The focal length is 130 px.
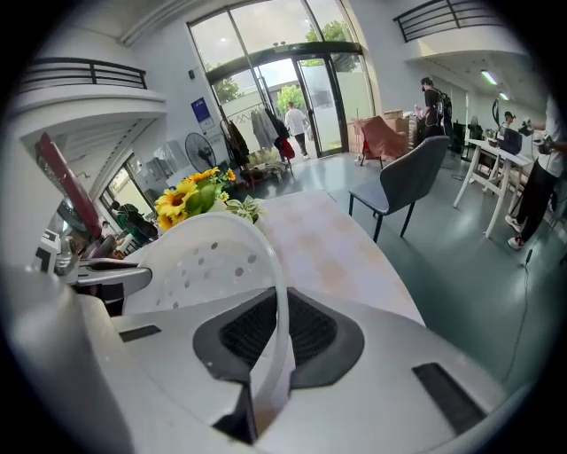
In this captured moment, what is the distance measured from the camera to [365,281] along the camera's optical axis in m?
0.148

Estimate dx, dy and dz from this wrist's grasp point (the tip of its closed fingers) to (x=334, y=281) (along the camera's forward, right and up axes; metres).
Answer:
(0.054, 0.074, -0.020)

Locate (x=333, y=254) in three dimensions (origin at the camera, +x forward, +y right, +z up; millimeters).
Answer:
(191, 75, -44)

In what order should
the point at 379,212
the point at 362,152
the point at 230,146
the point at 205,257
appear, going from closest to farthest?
the point at 205,257 < the point at 379,212 < the point at 362,152 < the point at 230,146

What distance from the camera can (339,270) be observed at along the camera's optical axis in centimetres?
16.9

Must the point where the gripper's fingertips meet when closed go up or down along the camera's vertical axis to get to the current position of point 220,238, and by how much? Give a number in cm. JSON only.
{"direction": "up", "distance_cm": 3.6}

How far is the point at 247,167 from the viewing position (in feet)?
8.091

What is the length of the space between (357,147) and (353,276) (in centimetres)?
309.5

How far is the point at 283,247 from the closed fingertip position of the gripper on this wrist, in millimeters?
122

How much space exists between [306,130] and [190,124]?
248.2cm

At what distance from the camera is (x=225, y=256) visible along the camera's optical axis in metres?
0.150

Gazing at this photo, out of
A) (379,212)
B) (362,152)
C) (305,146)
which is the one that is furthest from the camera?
(305,146)

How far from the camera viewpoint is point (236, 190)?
2.863 metres

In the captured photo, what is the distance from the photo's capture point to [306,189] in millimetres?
2015

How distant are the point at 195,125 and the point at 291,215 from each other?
320.8cm

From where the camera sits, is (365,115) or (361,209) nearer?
(361,209)

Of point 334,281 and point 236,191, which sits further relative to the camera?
point 236,191

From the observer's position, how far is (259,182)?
2755mm

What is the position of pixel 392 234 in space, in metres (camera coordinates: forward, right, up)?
(0.958, 0.928, -0.082)

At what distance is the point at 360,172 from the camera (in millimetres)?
1963

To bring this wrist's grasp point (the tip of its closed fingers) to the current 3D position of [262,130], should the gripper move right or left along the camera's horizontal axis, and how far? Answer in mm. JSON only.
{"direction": "left", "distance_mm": 366}

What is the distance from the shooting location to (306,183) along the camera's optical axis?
2147mm

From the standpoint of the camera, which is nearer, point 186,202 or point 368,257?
point 368,257

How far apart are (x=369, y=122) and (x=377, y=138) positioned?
260 millimetres

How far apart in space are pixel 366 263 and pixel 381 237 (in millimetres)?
1087

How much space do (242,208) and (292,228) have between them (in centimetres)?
10.4

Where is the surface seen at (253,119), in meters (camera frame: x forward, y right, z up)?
(2.110, -0.548, 1.984)
